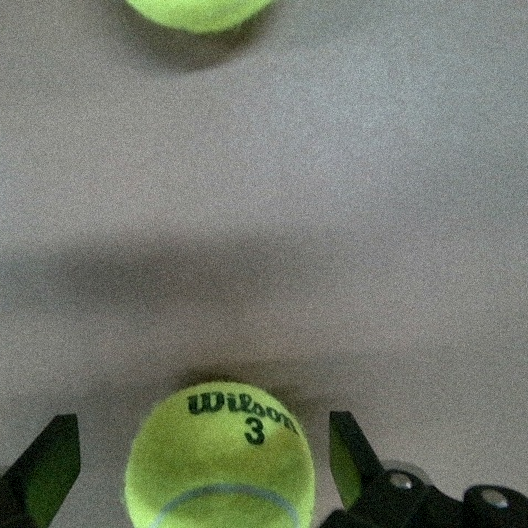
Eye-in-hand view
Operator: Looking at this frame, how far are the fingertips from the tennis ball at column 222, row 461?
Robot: around 31 millimetres
